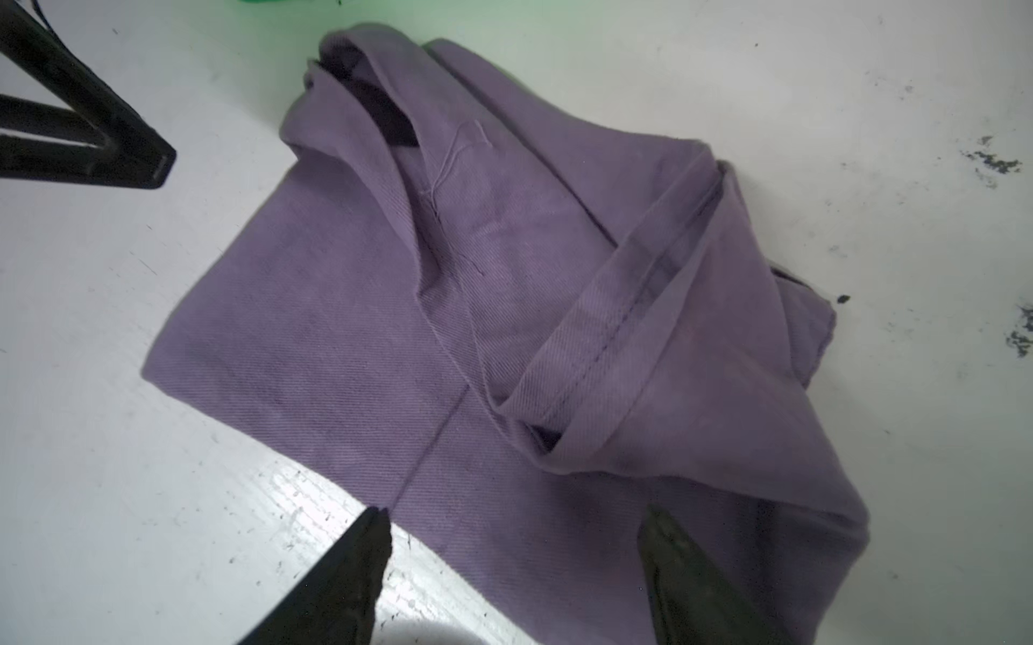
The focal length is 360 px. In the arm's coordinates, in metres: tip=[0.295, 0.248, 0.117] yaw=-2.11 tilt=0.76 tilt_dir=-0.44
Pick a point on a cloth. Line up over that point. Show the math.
Cloth: pixel (496, 319)
Going straight down, the gripper lands at: (526, 483)
Gap right in the image ≈ -0.014 m
Gap up in the image ≈ 0.072 m
Image right, in the arm's axes = (cos(yaw), sin(yaw)) = (cos(-2.11), sin(-2.11)) = (-0.513, -0.858)
Image up, in the arm's axes = (-sin(yaw), cos(yaw)) = (0.858, -0.513)
Move = gap right · image right + gap up · image up = -0.014 · (-0.513, -0.858) + 0.072 · (0.858, -0.513) = (0.069, -0.025) m
Goal = tip + move = (0.295, 0.248) + (0.069, -0.025) = (0.364, 0.223) m
Length of the move = √(0.069² + (-0.025)²) = 0.073 m
Lined up before moving (within 0.02 m)? 0.073 ≥ 0.02, so no
